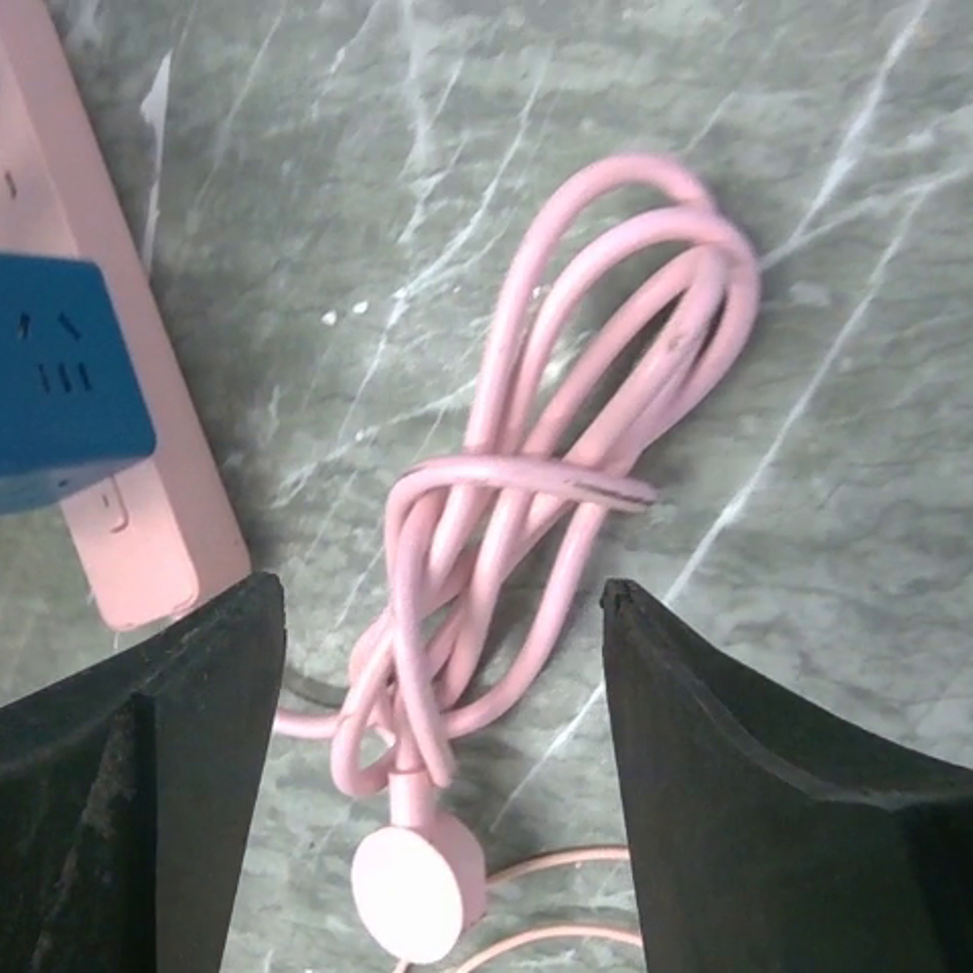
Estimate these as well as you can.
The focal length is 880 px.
Query: Would advancing the gripper 10 centimeters along its pointing direction leave the fingertips short of the point level with the pink plug block at pixel column 157, row 536?
Result: No.
Query: Is the claw currently positioned left of the pink plug block at pixel column 157, row 536?
Result: No.
